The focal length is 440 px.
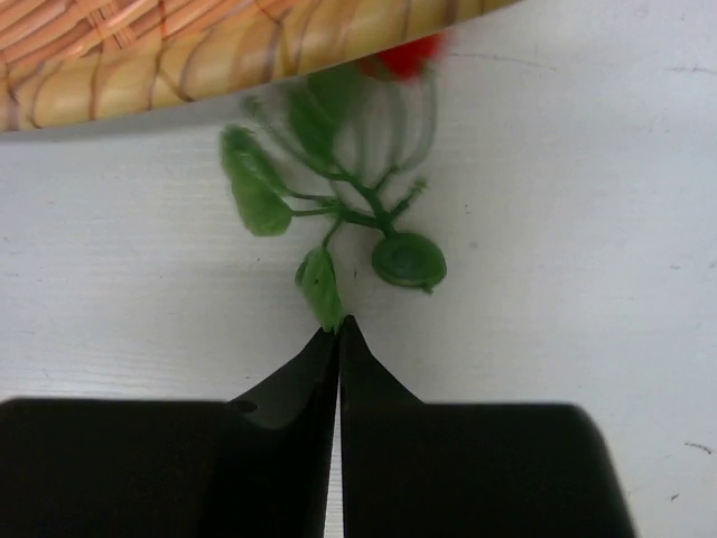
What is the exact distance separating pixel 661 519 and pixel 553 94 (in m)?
0.22

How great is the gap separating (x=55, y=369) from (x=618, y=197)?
7.80 inches

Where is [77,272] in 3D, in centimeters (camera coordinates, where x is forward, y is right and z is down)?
(13.7, -8.9, -0.1)

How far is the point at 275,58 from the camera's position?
0.242 feet

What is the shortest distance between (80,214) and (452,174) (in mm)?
108

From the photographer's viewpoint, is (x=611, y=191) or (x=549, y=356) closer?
(x=611, y=191)

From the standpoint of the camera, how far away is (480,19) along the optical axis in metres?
0.10

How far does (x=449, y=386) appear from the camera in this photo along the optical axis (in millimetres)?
165

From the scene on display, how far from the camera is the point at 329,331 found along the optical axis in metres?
0.13

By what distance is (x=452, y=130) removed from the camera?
0.12 metres

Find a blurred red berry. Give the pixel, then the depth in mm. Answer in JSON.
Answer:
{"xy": [406, 54], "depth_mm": 105}

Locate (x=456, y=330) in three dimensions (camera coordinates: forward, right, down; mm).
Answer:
(151, 34, 19)

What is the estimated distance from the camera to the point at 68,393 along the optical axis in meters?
0.17

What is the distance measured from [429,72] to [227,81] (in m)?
0.05

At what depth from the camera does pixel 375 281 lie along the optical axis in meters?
0.14

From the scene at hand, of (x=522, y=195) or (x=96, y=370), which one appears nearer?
(x=522, y=195)

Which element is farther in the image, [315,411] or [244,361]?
[244,361]

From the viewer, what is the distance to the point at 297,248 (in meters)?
0.13
